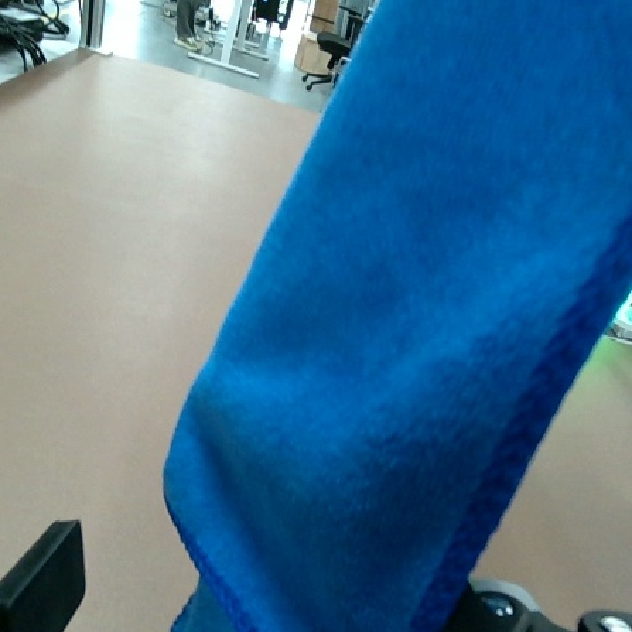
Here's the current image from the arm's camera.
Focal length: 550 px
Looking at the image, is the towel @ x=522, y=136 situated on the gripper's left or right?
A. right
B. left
A. right
